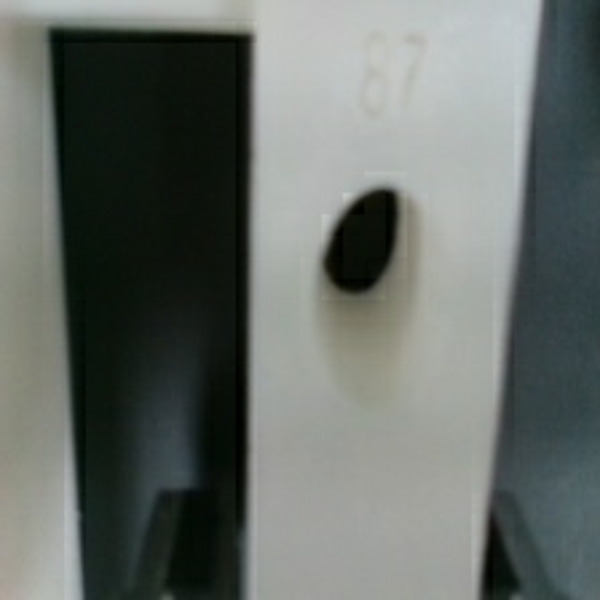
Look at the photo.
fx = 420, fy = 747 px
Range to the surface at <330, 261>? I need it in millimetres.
around 77 millimetres
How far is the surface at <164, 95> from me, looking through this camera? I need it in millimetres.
around 75 millimetres
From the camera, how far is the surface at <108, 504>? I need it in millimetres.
around 86 millimetres
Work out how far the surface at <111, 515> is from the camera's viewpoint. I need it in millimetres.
around 87 millimetres
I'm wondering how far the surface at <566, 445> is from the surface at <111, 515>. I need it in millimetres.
around 92 millimetres
